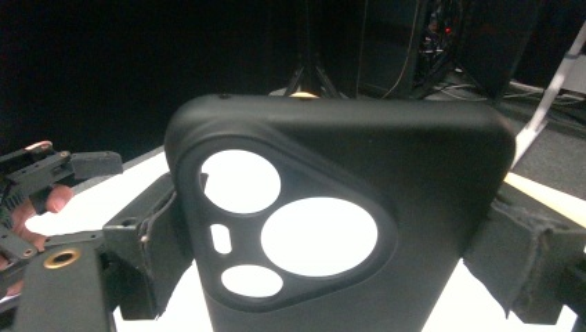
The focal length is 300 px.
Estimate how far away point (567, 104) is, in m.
1.68
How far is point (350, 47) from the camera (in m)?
1.41
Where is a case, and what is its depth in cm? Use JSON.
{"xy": [339, 208], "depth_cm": 7.2}
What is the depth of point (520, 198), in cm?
7.5
